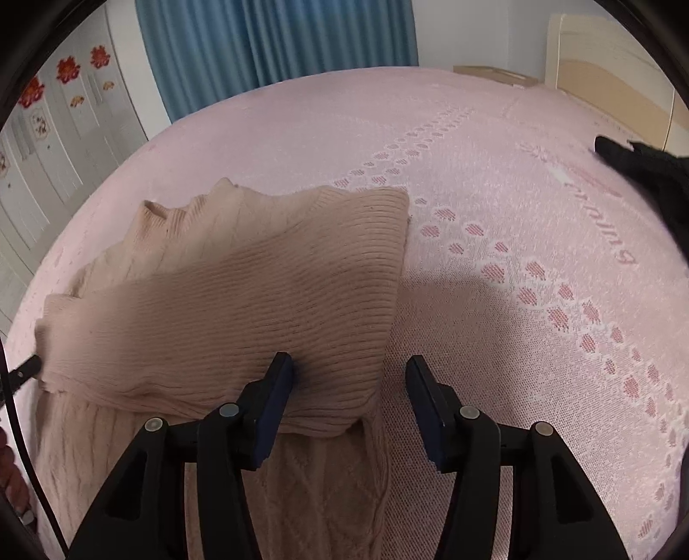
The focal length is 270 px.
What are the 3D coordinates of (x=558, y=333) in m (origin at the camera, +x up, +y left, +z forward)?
(-0.022, -0.117, 0.114)

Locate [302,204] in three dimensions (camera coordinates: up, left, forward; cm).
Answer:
(6.6, 3.5, 18.7)

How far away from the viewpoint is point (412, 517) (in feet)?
0.252

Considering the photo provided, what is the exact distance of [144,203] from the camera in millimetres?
215

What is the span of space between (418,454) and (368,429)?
0.080 ft

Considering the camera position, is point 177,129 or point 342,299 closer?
point 342,299

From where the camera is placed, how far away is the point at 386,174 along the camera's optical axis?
0.225 meters

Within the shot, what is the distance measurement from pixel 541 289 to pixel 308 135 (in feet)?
1.106

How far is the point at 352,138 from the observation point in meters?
0.290

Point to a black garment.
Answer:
(646, 172)

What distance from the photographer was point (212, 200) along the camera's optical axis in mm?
211

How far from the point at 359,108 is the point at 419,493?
507 mm

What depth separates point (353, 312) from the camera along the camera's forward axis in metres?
0.122

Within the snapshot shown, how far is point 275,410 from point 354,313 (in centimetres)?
5.6

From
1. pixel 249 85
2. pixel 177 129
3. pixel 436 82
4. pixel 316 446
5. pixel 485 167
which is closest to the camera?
pixel 316 446

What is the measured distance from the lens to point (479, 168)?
22.1cm

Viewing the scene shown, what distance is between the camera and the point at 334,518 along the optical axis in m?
0.079

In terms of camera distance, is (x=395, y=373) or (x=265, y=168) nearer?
(x=395, y=373)
